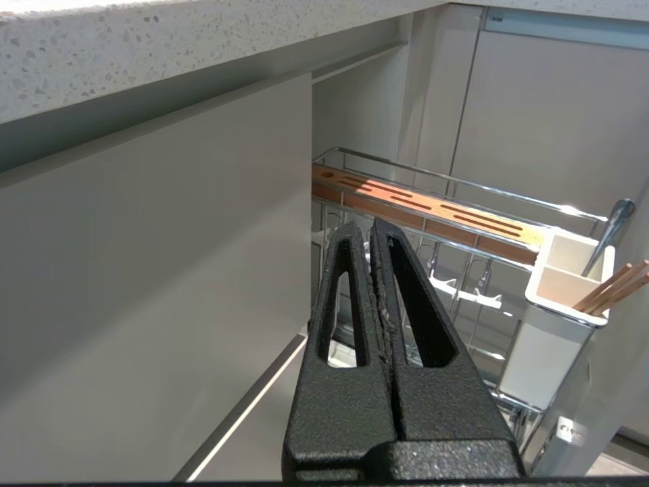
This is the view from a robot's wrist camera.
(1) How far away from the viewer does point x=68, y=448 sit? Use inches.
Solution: 12.0
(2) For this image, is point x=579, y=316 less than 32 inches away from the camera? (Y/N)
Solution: Y
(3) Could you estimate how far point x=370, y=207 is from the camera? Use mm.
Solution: 652
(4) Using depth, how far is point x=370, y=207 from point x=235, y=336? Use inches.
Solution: 11.6
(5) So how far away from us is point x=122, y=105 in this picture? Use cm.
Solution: 27.9
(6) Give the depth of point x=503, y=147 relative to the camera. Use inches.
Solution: 28.2
